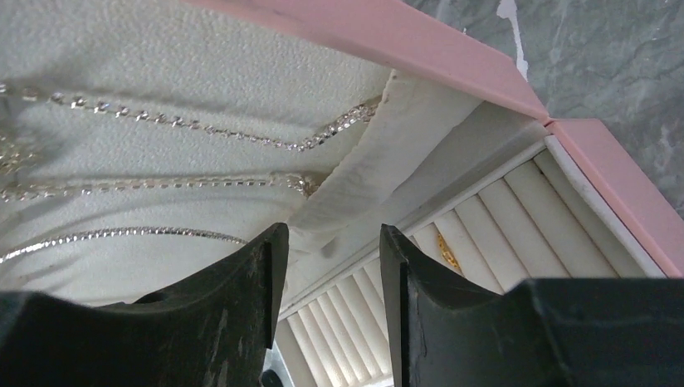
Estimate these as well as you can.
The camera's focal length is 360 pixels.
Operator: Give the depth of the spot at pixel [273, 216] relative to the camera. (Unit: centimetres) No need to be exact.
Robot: 17
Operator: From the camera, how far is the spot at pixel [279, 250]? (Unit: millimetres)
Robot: 133
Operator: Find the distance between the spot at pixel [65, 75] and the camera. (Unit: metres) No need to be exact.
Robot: 0.07
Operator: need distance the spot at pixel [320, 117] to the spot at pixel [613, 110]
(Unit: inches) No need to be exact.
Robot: 6
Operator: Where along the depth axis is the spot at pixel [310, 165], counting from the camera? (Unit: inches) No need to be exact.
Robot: 5
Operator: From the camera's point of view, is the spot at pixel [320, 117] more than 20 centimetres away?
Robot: no
